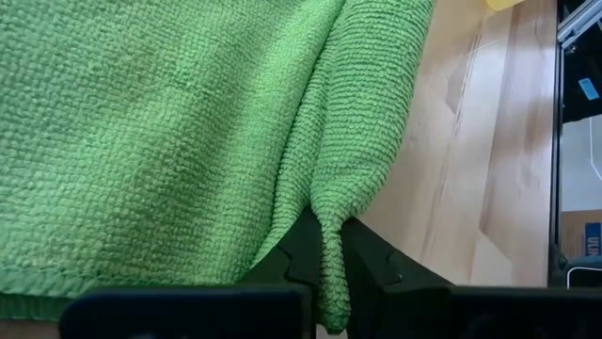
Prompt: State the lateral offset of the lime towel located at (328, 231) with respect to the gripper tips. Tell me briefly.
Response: Should be 0.1 inches to the left.

